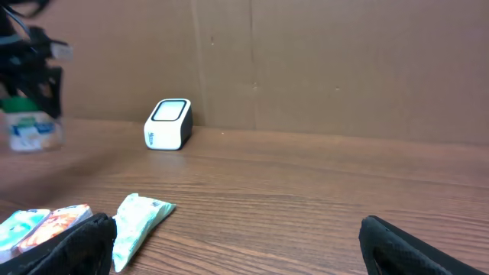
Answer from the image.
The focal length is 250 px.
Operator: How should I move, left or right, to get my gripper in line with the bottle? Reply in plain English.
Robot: From what I can see, left.
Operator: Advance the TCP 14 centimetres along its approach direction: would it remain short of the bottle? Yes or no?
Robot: yes
